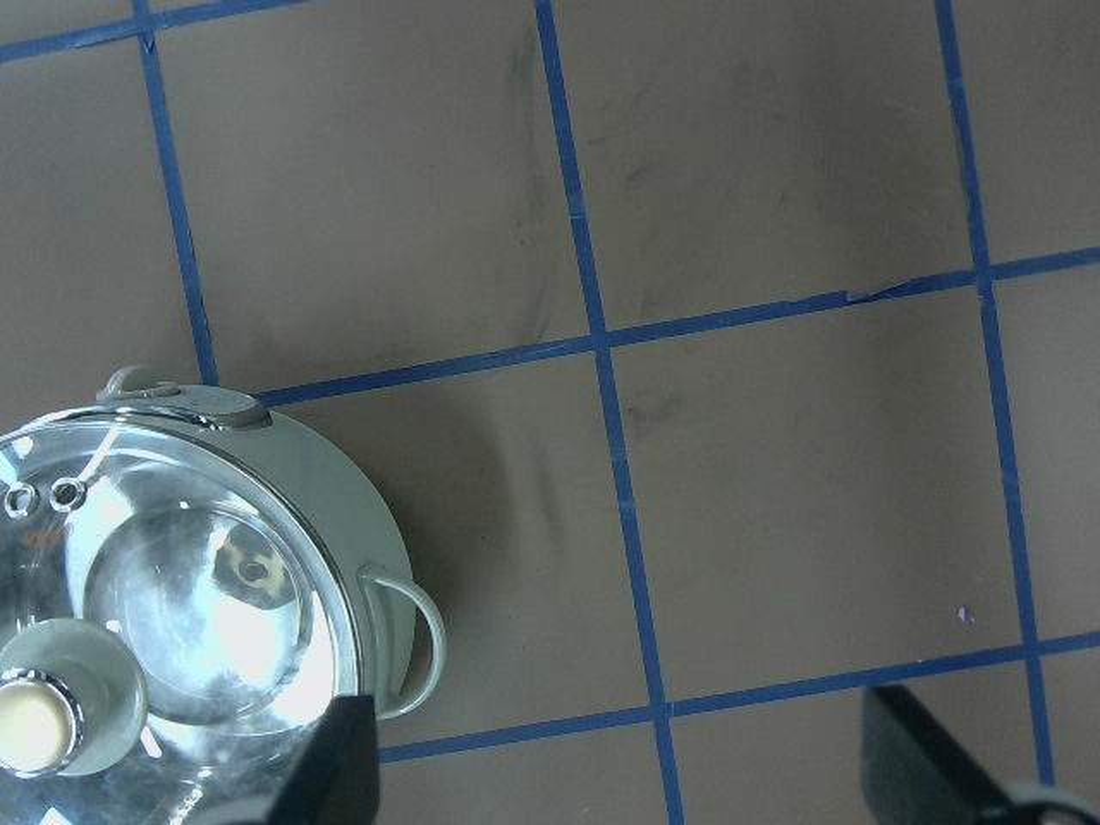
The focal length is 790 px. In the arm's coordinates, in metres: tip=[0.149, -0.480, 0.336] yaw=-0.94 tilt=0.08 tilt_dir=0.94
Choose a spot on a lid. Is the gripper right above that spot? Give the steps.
Lid: pixel (140, 533)
Going straight down, the gripper lands at: (589, 497)
Gap right in the image ≈ -0.224 m
Gap up in the image ≈ -0.001 m
Image right, in the arm's axes = (cos(yaw), sin(yaw)) = (cos(-0.94), sin(-0.94)) = (0.590, -0.808)
Image up, in the arm's axes = (-sin(yaw), cos(yaw)) = (0.808, 0.590)
Move = gap right × image right + gap up × image up = -0.224 × (0.590, -0.808) + (-0.001) × (0.808, 0.590) = (-0.133, 0.180) m
Goal = tip + move = (0.149, -0.480) + (-0.133, 0.180) = (0.016, -0.300) m
Distance to move = √((-0.133)² + 0.180²) = 0.224 m
Lined up (within 0.02 m)? 0.224 ≥ 0.02, so no
